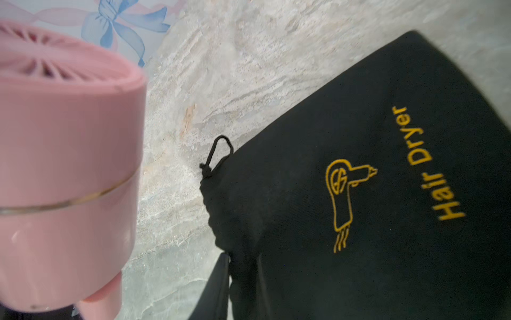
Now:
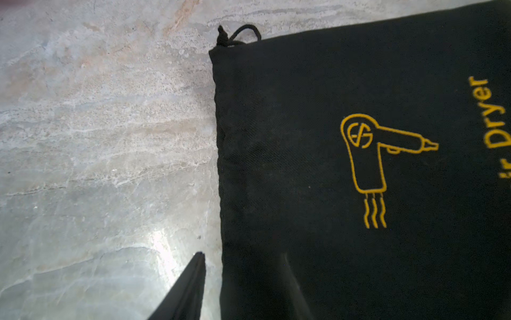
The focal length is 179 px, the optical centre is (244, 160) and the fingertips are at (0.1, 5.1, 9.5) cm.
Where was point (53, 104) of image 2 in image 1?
[137, 201]
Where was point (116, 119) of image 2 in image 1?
[169, 203]
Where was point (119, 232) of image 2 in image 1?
[186, 273]
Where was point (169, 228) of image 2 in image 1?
[209, 266]
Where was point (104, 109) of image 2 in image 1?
[161, 198]
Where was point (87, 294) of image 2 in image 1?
[179, 310]
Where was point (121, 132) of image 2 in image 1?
[173, 211]
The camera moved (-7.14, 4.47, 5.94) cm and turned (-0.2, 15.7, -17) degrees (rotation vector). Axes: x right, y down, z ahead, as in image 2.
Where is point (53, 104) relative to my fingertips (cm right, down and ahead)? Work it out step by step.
Same point in image 1: (137, 201)
Lens distortion: small, but non-square pixels can throw off triangulation
Estimated depth ≈ 16.2 cm
Right of the camera ≈ -17.3 cm
Down from the camera ≈ -4.7 cm
From the fingertips = (right, down, depth) − fingertips = (-17.3, -4.7, 16.2) − (0.1, 5.1, 9.5) = (-17.4, -9.8, 6.7) cm
Between the fingers? no
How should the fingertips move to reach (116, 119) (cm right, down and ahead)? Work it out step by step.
Same point in image 1: (169, 203)
Lens distortion: small, but non-square pixels can throw off triangulation
Estimated depth ≈ 15.3 cm
Right of the camera ≈ -10.9 cm
Down from the camera ≈ -3.2 cm
From the fingertips = (right, down, depth) − fingertips = (-10.9, -3.2, 15.3) − (0.1, 5.1, 9.5) = (-11.0, -8.3, 5.8) cm
Between the fingers? no
